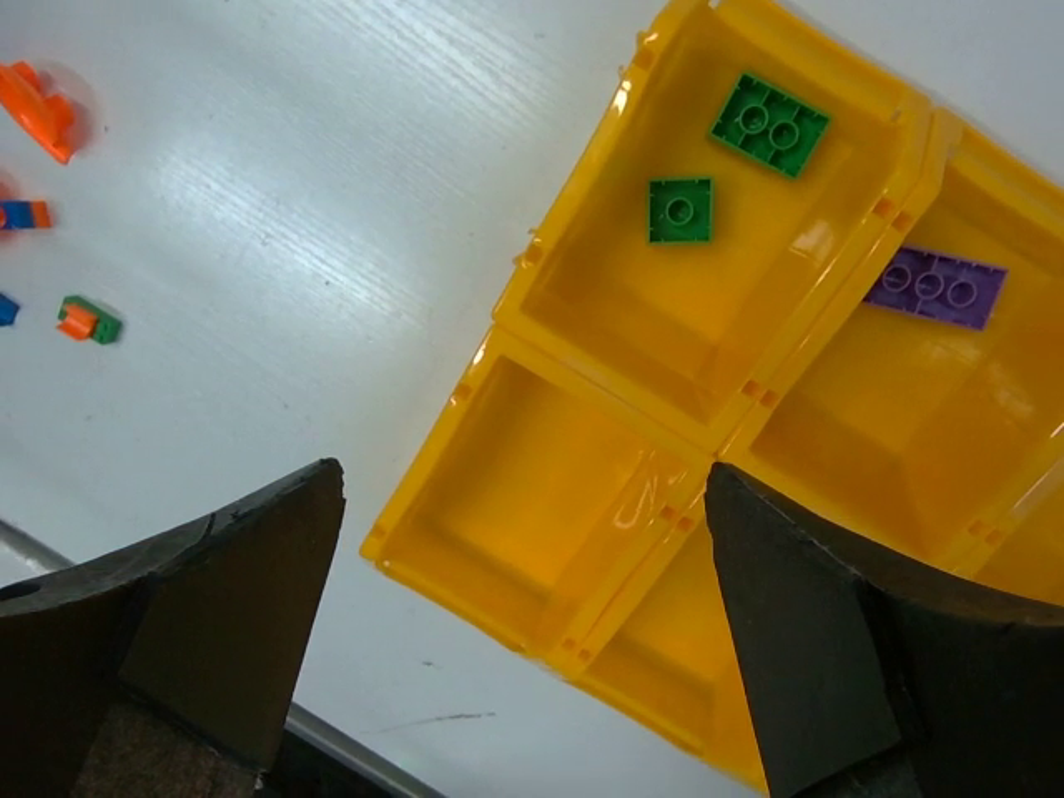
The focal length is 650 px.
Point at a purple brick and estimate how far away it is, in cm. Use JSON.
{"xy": [921, 283], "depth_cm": 31.8}
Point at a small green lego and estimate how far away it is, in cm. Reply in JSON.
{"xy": [767, 123], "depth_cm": 30.2}
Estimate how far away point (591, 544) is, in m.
0.39
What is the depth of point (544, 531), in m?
0.40
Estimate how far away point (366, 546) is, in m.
0.33
